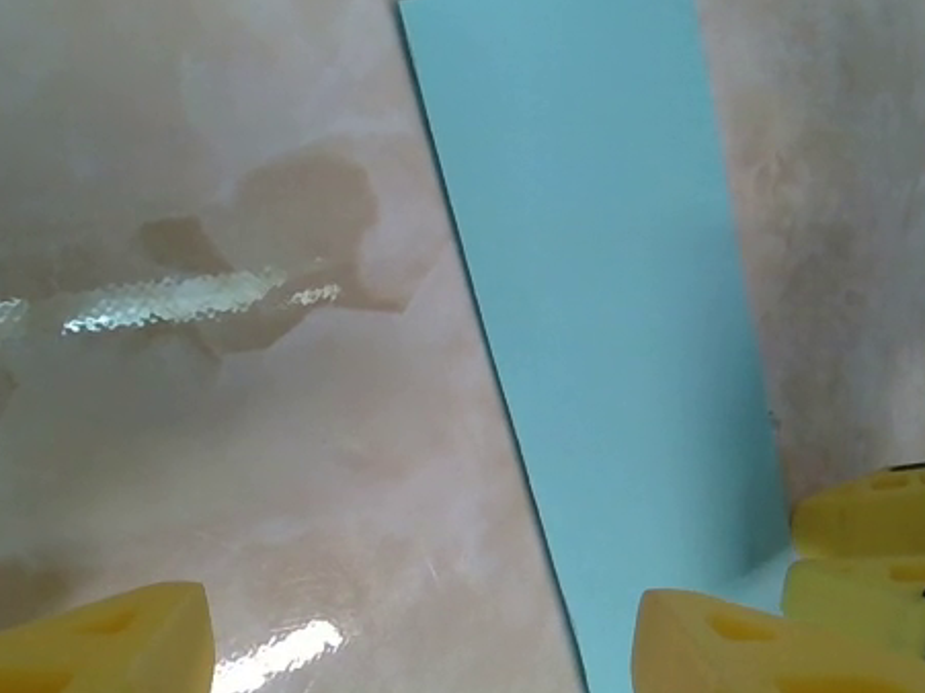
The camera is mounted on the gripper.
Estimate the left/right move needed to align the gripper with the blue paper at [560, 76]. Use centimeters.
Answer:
Right by 2.7cm
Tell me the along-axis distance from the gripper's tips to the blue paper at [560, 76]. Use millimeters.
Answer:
96mm
